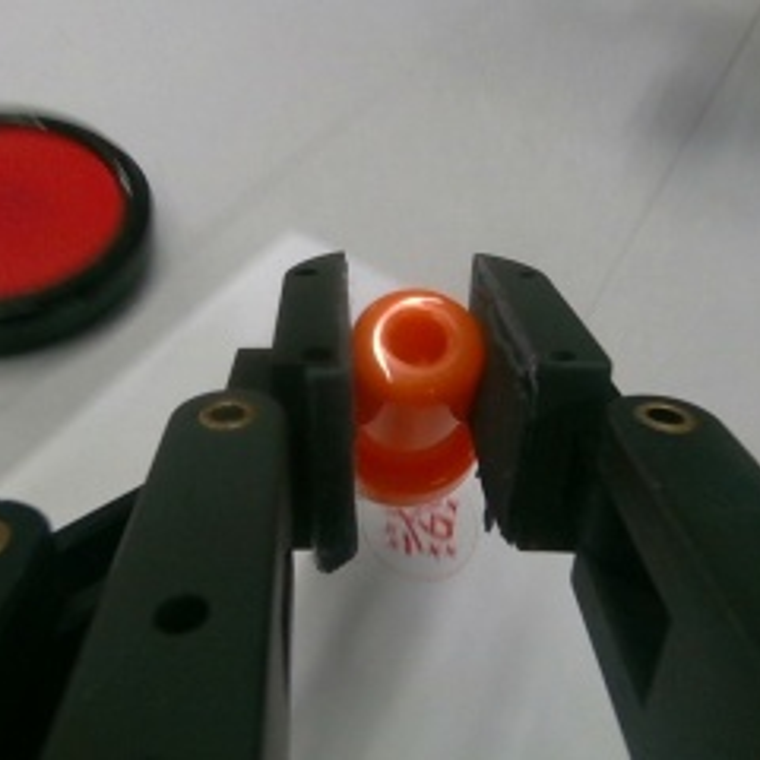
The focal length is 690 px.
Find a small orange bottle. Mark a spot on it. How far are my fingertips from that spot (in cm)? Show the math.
Where the fingertips would meet: pixel (391, 350), depth ≈ 10.8 cm
Small orange bottle: pixel (413, 334), depth ≈ 10.0 cm
Forward = object depth - fingertip depth = 10.0 - 10.8 = -0.8 cm
Right of the fingertips ≈ 0.3 cm
Down from the fingertips ≈ -0.2 cm
Distance = √(forward² + right² + down²) = √((-0.8)² + 0.3² + (-0.2)²) = 0.9 cm
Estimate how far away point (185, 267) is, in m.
0.167
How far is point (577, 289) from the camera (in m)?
0.185
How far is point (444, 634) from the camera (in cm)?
12.7
